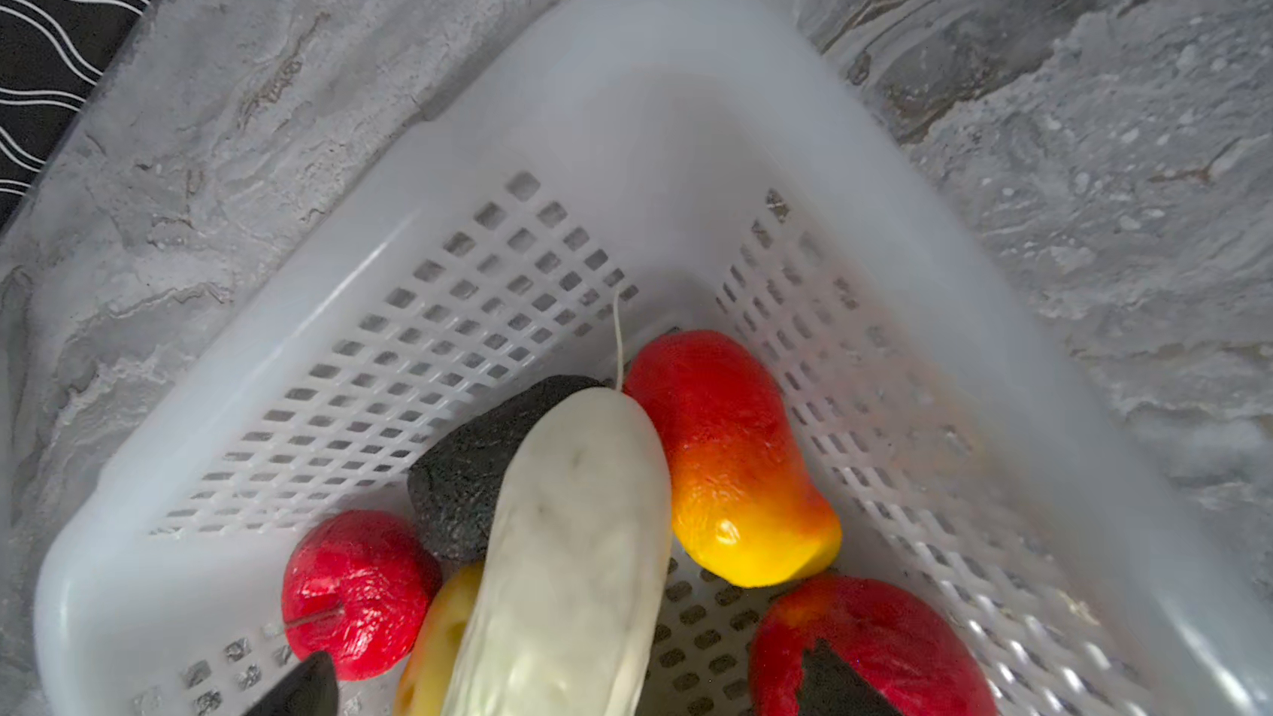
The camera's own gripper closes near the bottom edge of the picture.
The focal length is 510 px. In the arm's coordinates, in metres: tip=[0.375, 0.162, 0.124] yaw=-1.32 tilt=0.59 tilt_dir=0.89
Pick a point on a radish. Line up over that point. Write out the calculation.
Radish: at (561, 577)
Where the gripper would land: (607, 617)
Error right in the picture ≈ -0.011 m
Error up in the picture ≈ 0.009 m
Picture right, in the arm's axes = (cos(yaw), sin(yaw)) = (cos(-1.32), sin(-1.32)) = (0.248, -0.969)
Picture up, in the arm's axes = (-sin(yaw), cos(yaw)) = (0.969, 0.248)
Move = error right · picture right + error up · picture up = -0.011 · (0.248, -0.969) + 0.009 · (0.969, 0.248) = (0.006, 0.013) m
Goal = tip + move = (0.375, 0.162) + (0.006, 0.013) = (0.381, 0.175) m
Length of the move = √(0.006² + 0.013²) = 0.014 m
Lined up before the move (within 0.02 m)? 0.014 < 0.02, so yes
